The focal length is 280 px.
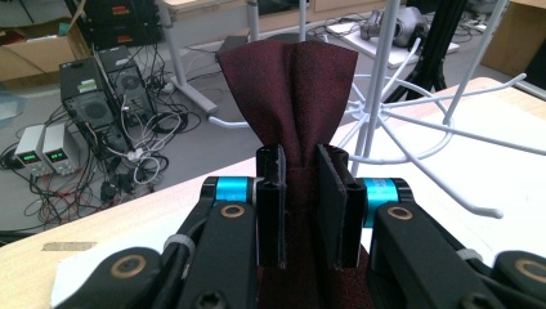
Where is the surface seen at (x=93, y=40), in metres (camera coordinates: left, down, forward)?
(1.440, -0.914, 2.219)

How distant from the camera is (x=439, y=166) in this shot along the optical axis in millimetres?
430

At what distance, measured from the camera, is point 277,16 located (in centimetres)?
244.8

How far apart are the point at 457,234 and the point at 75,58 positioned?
2357 millimetres

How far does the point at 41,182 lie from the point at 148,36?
5.241 feet

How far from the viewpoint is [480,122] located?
1.674ft

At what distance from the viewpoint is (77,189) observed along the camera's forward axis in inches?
49.86

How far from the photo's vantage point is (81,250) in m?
0.36

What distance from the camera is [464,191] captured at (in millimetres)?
395

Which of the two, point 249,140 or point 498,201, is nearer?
point 498,201

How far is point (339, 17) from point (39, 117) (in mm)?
2727

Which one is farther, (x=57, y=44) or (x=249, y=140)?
(x=57, y=44)

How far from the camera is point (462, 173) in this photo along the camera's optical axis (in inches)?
16.51

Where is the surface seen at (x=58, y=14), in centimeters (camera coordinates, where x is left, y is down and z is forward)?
(170.8, -111.4, 220.8)

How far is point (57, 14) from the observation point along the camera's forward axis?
221.3 cm

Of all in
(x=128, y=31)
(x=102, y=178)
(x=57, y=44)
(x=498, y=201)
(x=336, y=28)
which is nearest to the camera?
(x=498, y=201)

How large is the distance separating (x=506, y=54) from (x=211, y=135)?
2.13 metres
